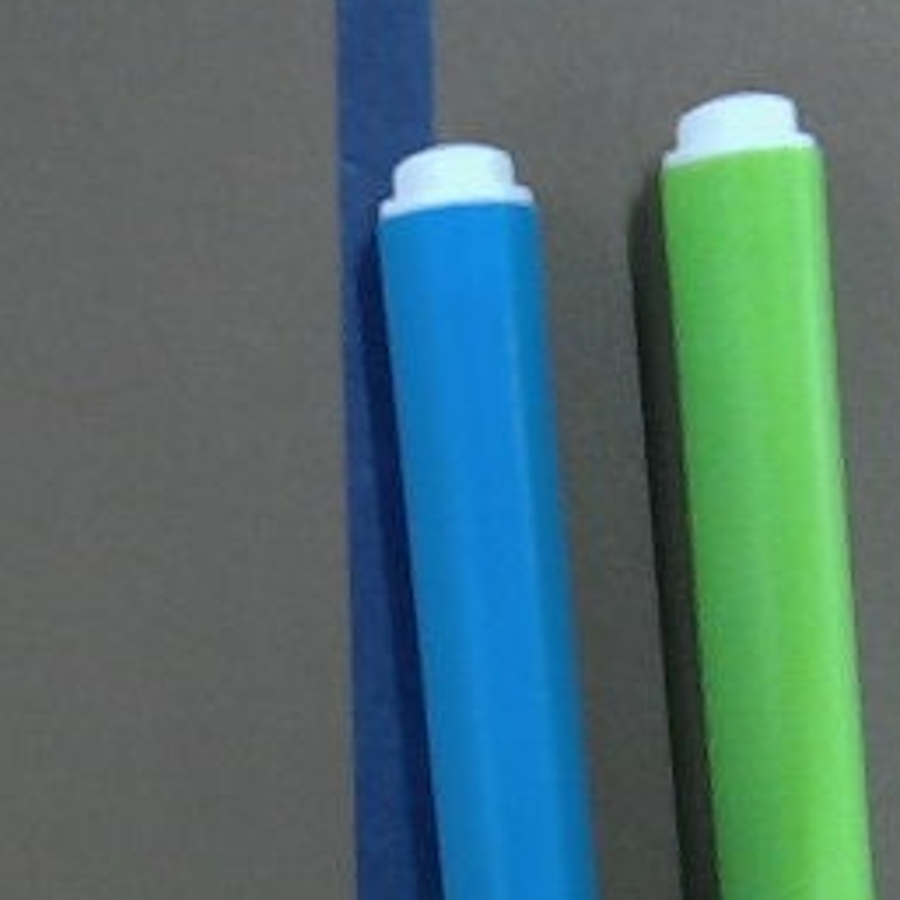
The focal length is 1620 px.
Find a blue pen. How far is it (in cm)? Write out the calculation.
Location: (464, 267)
Endpoints: (433, 760), (579, 745)
Size in pixels = √((579 − 433)² + (760 − 745)²) = 147 px
Real size ≈ 1.4 cm
Depth = focal length × real size ÷ size in pixels = 1620 × 1.4 ÷ 147 = 15.4 cm
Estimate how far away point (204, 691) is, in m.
0.170
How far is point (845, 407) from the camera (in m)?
0.168
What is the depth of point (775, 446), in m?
0.156
